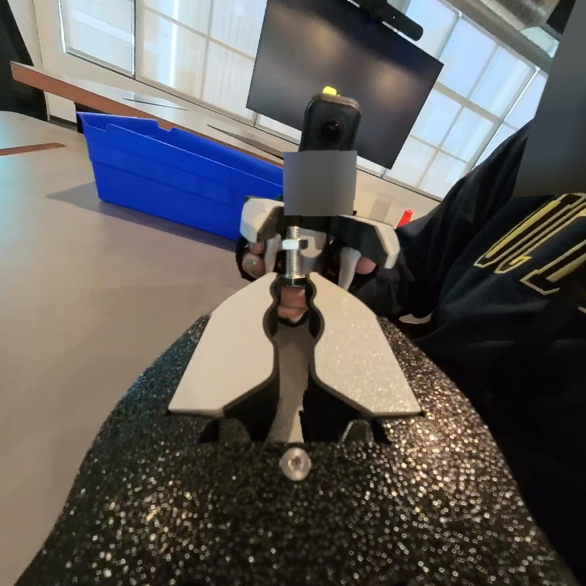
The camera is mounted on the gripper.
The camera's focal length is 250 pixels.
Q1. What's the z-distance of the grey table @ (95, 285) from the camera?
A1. Close to 21.7 centimetres.

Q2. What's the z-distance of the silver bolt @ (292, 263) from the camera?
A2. Close to 12.5 centimetres.

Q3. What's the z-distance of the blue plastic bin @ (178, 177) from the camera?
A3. Close to 33.3 centimetres.

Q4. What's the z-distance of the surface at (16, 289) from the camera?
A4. Close to 18.7 centimetres.

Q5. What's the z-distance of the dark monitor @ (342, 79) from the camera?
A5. Close to 228.6 centimetres.

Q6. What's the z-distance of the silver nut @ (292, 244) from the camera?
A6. Close to 12.1 centimetres.

